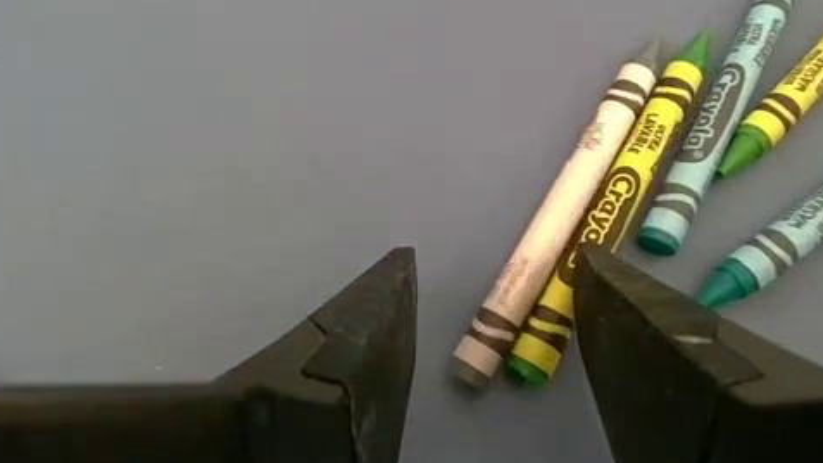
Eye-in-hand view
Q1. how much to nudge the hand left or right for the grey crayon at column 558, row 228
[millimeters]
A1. Right by 13 millimeters.

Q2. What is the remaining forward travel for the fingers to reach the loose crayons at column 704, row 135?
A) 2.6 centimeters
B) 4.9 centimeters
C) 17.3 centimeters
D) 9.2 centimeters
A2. A

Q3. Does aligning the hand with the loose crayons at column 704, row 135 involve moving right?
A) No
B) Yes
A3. B

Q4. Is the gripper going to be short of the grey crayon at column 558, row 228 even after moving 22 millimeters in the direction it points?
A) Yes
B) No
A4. B

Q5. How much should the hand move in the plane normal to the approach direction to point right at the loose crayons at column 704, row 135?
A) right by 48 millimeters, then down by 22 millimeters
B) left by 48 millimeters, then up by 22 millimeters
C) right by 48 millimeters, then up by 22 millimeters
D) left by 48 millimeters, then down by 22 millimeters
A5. C

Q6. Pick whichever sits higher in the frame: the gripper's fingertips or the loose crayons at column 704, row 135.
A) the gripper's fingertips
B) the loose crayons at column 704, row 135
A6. B

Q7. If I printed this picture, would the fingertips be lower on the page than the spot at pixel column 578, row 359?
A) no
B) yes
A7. A

